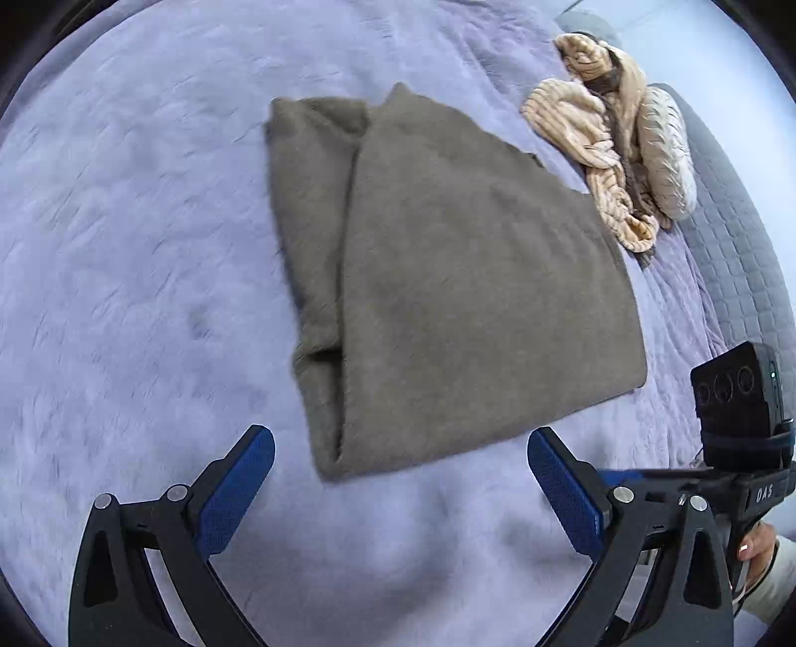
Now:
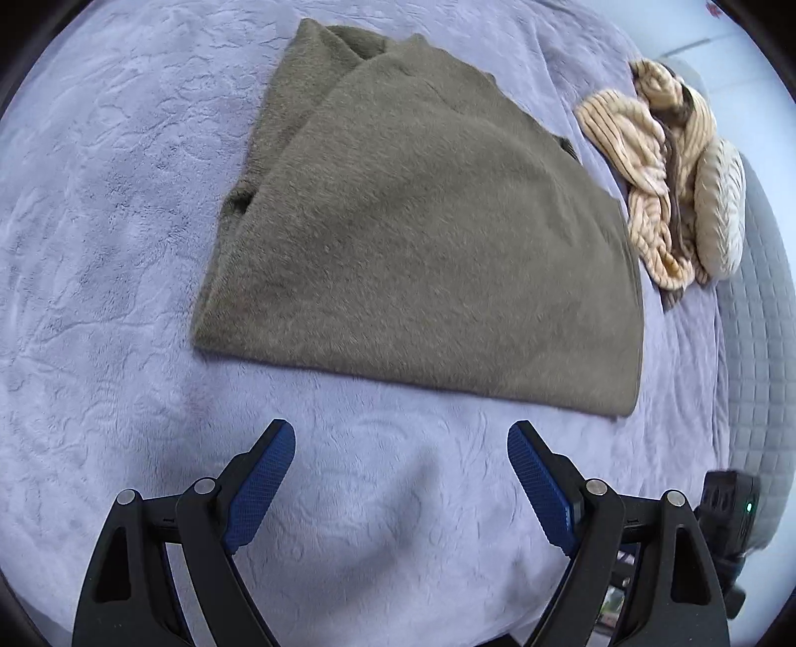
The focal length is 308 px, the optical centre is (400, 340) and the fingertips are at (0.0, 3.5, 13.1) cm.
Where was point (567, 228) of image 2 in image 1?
[565, 253]
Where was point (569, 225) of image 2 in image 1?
[565, 249]
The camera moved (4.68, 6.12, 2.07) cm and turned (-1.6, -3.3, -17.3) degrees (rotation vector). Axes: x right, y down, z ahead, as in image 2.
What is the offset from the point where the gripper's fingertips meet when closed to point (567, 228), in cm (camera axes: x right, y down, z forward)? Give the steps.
Same point in image 1: (565, 253)
Lens distortion: too large to triangulate
Estimated depth ≈ 23.2 cm
Right of the camera ≈ 14.9 cm
Down from the camera ≈ -10.0 cm
Offset = (right, down, depth) - fingertips = (14.9, -10.0, 23.2) - (0.0, 3.5, 13.1) = (14.9, -13.5, 10.1) cm
Between the fingers? no
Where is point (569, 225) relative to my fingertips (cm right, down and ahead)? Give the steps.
Same point in image 1: (565, 249)
Lens distortion: too large to triangulate
Estimated depth ≈ 23.6 cm
Right of the camera ≈ 15.4 cm
Down from the camera ≈ -10.5 cm
Offset = (right, down, depth) - fingertips = (15.4, -10.5, 23.6) - (0.0, 3.5, 13.1) = (15.4, -14.0, 10.5) cm
Between the fingers? no
